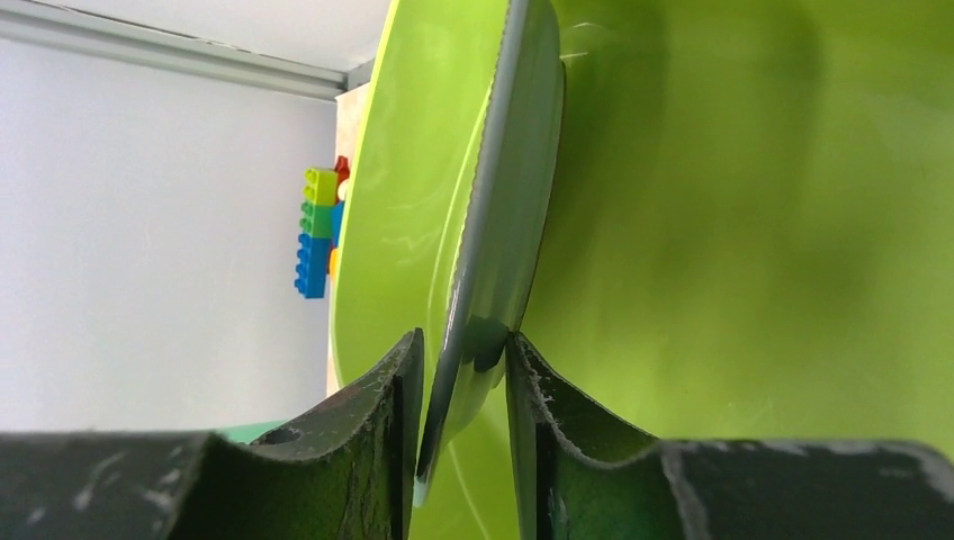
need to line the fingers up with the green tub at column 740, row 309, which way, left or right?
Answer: Right.
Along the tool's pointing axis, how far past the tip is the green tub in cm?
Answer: About 2.4 cm.
